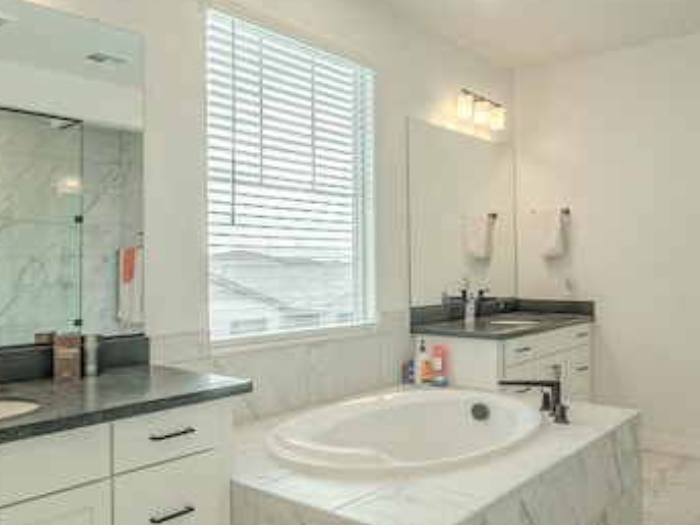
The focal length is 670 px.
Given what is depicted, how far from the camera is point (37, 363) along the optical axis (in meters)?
2.02

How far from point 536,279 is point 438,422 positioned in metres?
1.95

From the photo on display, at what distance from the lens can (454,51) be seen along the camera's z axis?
4.16m

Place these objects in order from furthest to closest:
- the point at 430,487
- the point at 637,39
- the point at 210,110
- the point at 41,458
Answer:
the point at 637,39 > the point at 210,110 > the point at 430,487 > the point at 41,458

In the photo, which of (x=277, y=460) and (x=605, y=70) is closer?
(x=277, y=460)

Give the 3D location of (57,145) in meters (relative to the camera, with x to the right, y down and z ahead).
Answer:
(-0.95, -0.38, 2.09)

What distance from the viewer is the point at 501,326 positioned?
3.84 m

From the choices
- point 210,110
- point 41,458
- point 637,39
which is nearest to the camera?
point 41,458

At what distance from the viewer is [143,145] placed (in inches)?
91.7

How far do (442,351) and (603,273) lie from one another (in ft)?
4.97

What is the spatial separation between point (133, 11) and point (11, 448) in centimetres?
158

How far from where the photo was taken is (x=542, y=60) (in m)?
4.65

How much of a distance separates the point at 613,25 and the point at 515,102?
941 mm

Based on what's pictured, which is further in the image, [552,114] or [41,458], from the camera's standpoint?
[552,114]

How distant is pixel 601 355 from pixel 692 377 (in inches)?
21.0

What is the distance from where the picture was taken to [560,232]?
455 centimetres

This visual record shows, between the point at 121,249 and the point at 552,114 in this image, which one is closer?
the point at 121,249

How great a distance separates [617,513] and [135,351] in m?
2.00

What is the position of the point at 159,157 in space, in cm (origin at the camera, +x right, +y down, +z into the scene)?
(-69, -38, 238)

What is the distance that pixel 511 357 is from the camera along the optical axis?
3.52 meters

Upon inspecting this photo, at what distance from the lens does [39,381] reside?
2.00 meters

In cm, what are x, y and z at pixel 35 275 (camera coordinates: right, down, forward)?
(-99, 4, 203)

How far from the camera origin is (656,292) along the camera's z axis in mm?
4308
